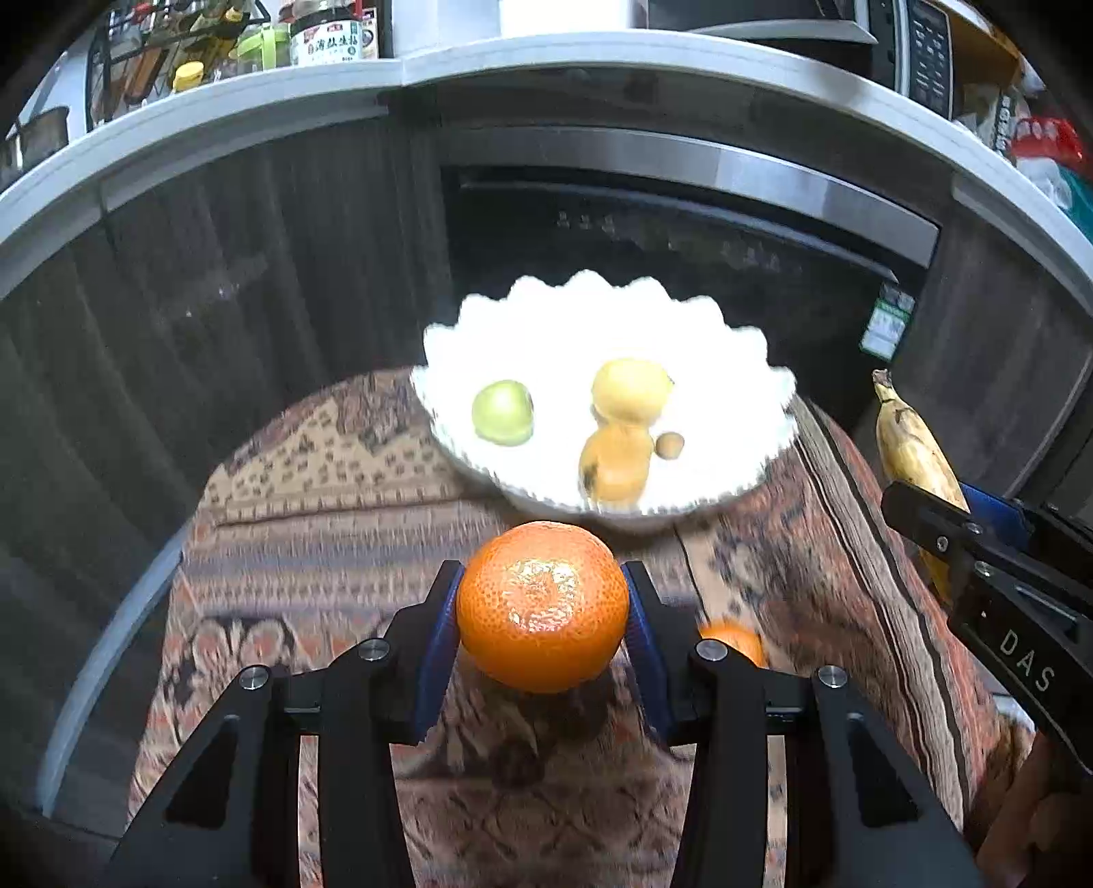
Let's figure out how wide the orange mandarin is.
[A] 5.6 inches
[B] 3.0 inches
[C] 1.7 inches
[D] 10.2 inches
C
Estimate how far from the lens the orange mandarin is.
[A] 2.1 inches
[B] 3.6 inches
B
